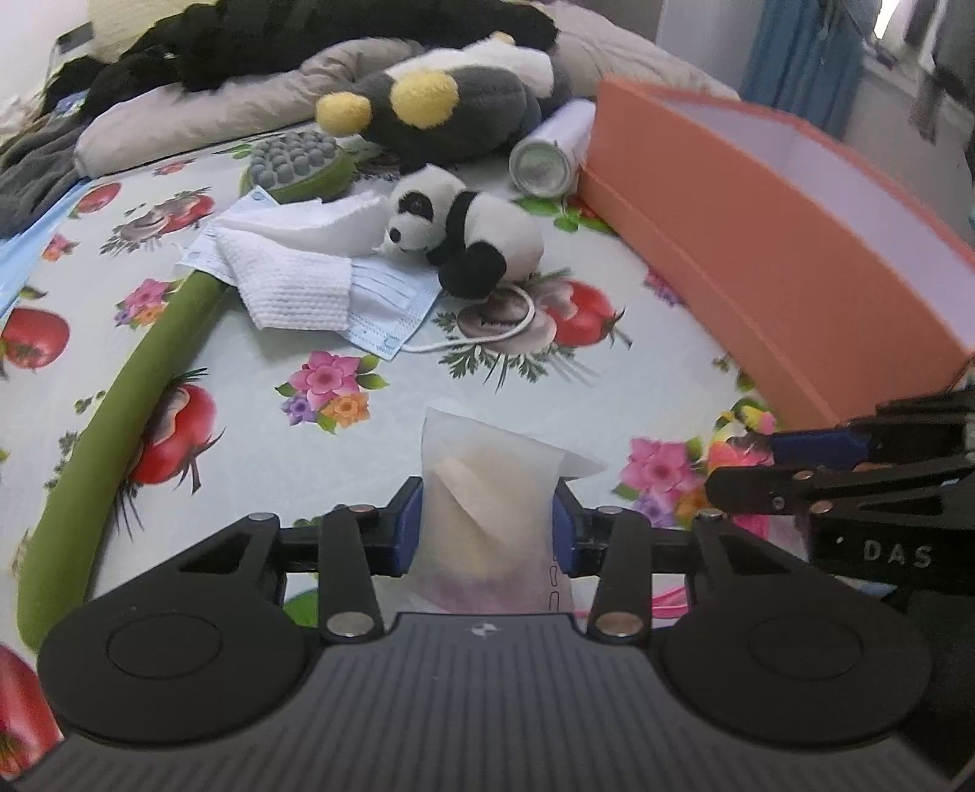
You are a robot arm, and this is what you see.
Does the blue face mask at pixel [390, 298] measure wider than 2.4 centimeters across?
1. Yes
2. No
1.
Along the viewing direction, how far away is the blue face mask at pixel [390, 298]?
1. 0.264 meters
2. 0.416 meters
1.
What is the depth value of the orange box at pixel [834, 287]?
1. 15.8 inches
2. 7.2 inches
2.
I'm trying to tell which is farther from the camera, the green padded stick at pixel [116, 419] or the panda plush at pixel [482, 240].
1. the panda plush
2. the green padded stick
1.
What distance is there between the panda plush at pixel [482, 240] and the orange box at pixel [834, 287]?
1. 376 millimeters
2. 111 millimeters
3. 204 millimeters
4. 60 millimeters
3.
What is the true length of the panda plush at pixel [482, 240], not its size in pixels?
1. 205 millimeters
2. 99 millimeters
2.
